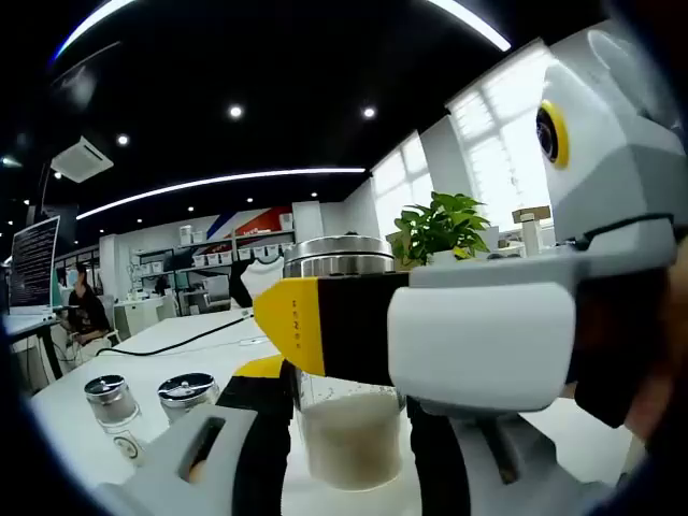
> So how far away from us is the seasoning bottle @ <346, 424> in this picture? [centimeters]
7.5 cm
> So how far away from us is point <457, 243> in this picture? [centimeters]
77.3 cm
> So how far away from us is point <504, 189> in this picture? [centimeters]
188.3 cm
